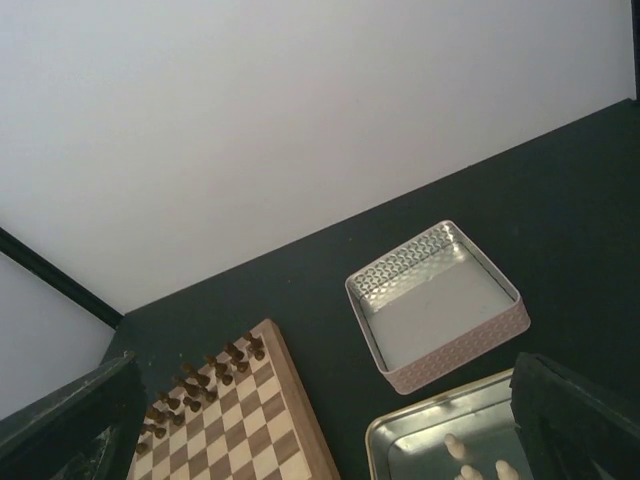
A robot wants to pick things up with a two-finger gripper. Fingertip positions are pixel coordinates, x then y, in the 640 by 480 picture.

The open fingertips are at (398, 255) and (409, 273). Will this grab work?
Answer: Yes

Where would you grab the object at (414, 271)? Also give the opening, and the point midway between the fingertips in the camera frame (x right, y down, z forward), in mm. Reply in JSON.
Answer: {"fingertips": [[478, 273], [496, 263]], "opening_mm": 25, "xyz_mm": [212, 33, 480]}

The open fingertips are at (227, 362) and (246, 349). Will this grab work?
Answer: Yes

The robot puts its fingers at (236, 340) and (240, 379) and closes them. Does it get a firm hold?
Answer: Yes

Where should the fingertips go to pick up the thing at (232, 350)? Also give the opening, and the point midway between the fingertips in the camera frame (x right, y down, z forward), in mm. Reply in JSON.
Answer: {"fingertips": [[230, 370], [242, 346]], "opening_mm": 41, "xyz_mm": [-119, 177, 590]}

